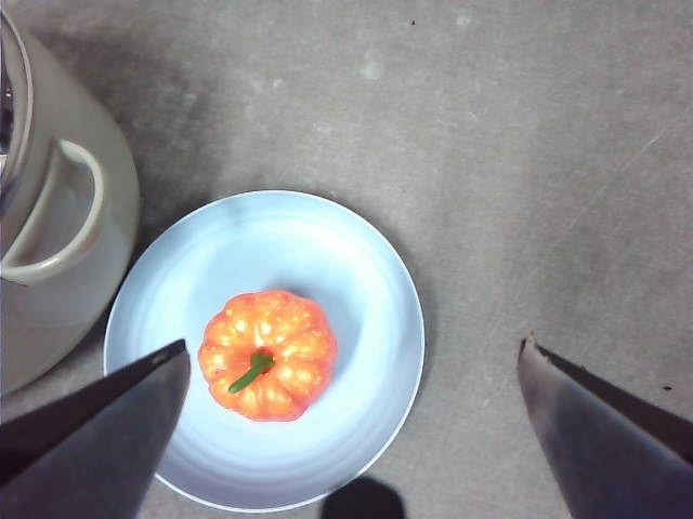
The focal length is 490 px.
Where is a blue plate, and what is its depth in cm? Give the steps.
Pixel: (261, 240)
Edge pixels: (200, 208), (338, 486)
Size in pixels = √((338 − 200)² + (486 − 208)²) = 310 px
True size ≈ 19.8 cm
Depth = focal length × true size ÷ size in pixels = 490 × 19.8 ÷ 310 = 31.3 cm
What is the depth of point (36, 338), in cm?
27.2
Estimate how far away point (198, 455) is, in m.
0.306
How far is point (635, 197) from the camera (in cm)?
34.9
